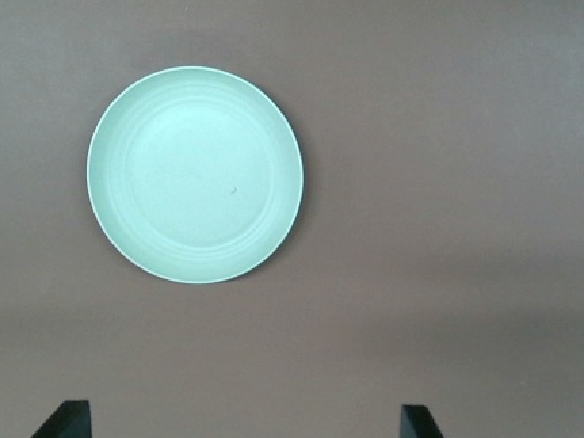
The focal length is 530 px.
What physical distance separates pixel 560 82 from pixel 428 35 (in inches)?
5.80

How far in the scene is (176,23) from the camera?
549mm

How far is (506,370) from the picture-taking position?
0.60 m

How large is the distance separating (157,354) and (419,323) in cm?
29.9

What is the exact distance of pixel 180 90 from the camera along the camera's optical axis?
1.791 feet

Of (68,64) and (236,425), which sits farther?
(236,425)

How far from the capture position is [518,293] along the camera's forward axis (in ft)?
1.92

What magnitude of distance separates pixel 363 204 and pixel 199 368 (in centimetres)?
26.4

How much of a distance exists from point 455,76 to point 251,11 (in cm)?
22.5

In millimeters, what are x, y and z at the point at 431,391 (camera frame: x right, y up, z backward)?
(160, -197, -600)

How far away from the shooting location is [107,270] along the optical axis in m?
0.58

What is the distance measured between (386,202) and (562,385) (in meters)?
0.29

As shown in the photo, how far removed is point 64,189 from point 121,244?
9.2 centimetres

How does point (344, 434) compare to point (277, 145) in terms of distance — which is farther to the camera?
point (344, 434)

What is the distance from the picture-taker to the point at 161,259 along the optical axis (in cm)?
56.8

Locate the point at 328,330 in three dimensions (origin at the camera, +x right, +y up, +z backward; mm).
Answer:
(41, -125, -591)

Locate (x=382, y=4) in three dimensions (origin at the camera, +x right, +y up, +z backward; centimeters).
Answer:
(9.4, 22.2, -54.4)

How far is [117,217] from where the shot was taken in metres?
0.56

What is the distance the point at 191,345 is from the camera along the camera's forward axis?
596 mm

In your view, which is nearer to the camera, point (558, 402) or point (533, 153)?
point (533, 153)

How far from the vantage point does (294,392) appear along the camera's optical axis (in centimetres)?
60.1
